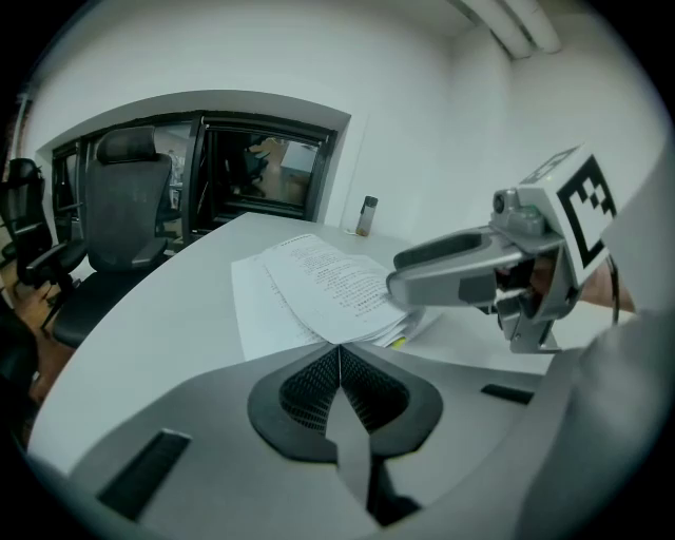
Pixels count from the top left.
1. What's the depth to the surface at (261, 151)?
About 121.5 centimeters from the camera.
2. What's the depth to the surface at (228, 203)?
About 129.0 centimeters from the camera.
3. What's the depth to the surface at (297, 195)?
About 146.4 centimeters from the camera.
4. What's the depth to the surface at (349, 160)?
About 73.9 centimeters from the camera.
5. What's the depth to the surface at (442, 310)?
About 27.2 centimeters from the camera.
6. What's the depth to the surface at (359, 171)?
About 78.8 centimeters from the camera.
